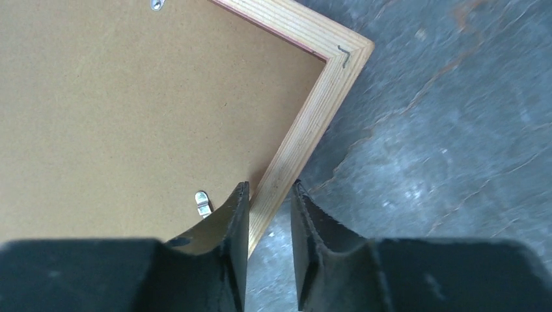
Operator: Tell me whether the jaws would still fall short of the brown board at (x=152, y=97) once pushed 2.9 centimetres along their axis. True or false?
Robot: True.
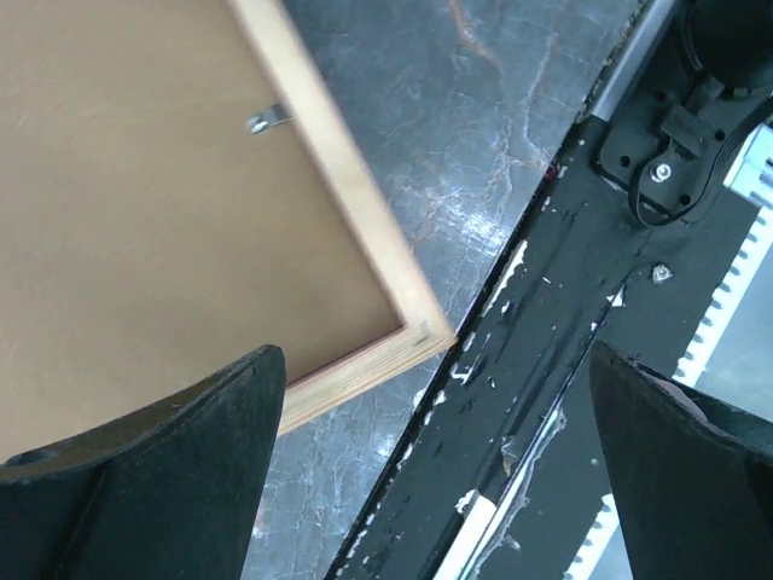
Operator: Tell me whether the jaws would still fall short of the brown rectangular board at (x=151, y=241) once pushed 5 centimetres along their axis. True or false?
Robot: True.
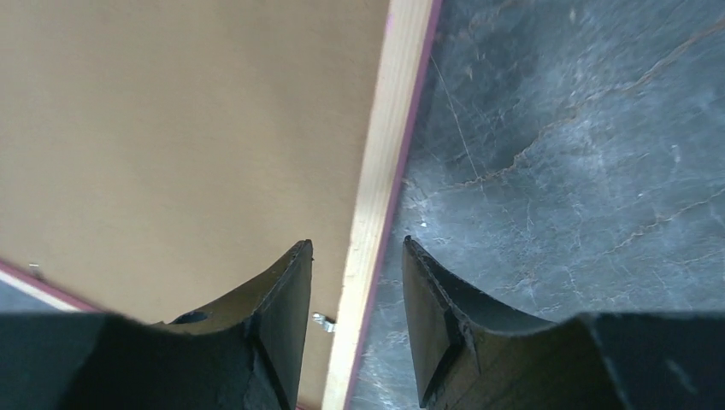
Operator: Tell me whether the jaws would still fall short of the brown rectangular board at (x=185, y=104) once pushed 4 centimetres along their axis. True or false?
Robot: True.
